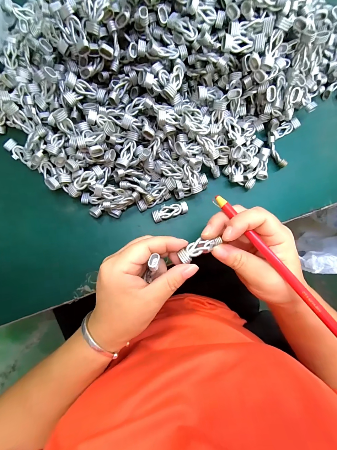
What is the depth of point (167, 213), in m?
0.27
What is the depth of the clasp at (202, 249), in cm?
20.8
